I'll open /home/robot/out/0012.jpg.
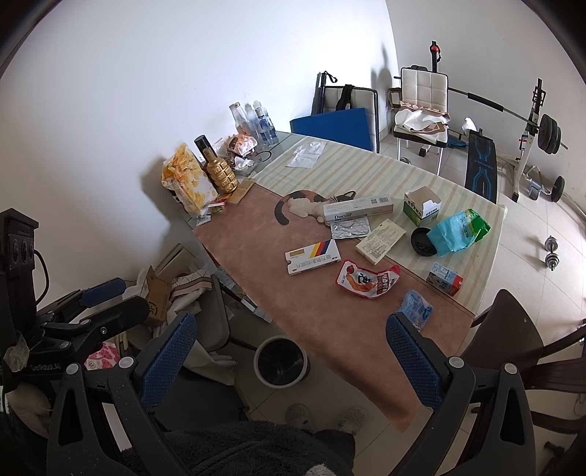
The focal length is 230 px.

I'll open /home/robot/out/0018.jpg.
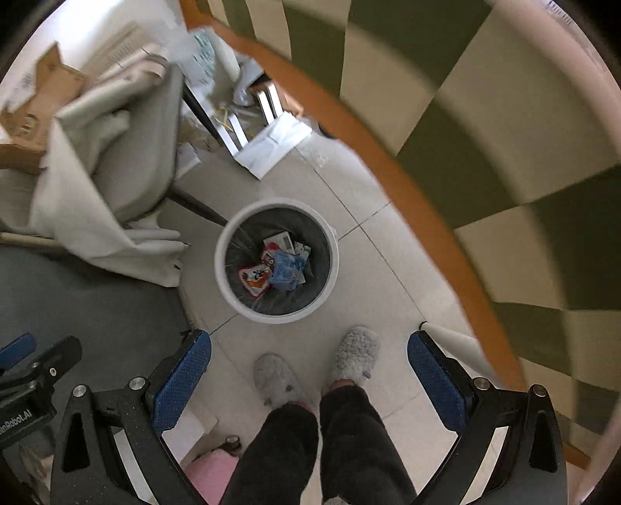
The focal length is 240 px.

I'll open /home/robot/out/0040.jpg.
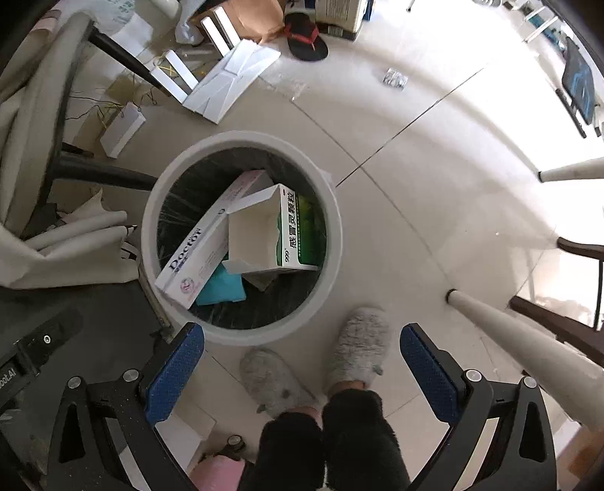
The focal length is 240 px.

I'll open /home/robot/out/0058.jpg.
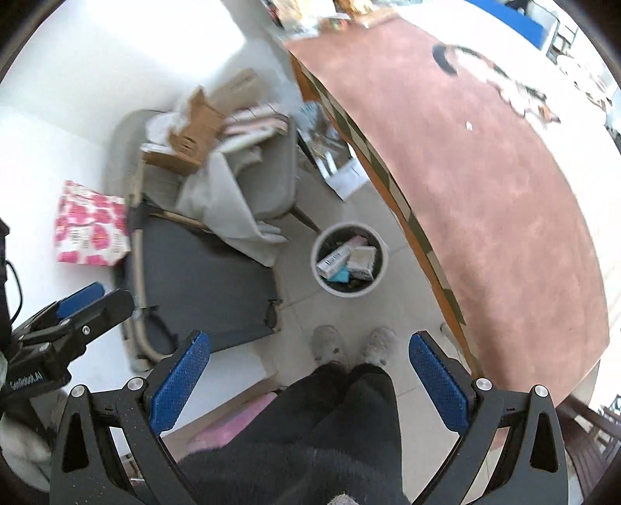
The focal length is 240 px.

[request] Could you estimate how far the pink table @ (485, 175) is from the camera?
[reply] It's about 25 centimetres away.
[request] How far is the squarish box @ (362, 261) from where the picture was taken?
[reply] The camera is 77 centimetres from the squarish box @ (362, 261).
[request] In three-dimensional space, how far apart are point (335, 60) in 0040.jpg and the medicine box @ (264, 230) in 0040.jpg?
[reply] Approximately 56 centimetres.
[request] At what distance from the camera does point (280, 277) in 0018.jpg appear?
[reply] The depth is 63 centimetres.
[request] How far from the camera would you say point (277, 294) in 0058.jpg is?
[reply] Roughly 115 centimetres from the viewpoint.
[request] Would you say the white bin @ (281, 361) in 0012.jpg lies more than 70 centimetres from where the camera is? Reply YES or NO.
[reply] YES.
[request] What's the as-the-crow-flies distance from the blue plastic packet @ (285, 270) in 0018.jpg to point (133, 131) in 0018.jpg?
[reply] It comes to 51 centimetres.
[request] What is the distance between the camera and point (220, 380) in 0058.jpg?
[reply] 75 centimetres.
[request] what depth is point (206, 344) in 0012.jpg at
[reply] Its depth is about 89 centimetres.
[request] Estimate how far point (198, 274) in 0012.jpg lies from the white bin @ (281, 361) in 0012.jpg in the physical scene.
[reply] Around 63 centimetres.
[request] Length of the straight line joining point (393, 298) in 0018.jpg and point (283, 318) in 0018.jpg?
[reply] Somewhere around 41 centimetres.
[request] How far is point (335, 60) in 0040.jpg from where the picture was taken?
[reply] 49 centimetres, roughly.
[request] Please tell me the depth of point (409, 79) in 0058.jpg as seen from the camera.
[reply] Its depth is about 30 centimetres.
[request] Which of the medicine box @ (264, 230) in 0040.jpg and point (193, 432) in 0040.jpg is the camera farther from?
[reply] Point (193, 432) in 0040.jpg, I'd say.
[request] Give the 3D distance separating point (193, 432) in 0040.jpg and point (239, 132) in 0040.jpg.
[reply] Roughly 78 centimetres in a straight line.
